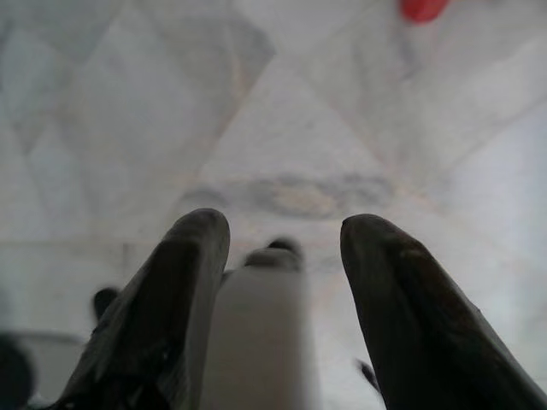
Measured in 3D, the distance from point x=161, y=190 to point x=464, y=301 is 0.648 meters.
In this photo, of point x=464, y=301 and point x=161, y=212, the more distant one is point x=161, y=212.
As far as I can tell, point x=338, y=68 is 0.628 meters from the camera.
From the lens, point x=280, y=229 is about 0.628 meters away.
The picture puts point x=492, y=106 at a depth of 0.597 meters.
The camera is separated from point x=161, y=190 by 0.659 meters.
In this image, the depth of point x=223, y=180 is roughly 0.645 meters.
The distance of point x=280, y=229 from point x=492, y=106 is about 0.430 meters.
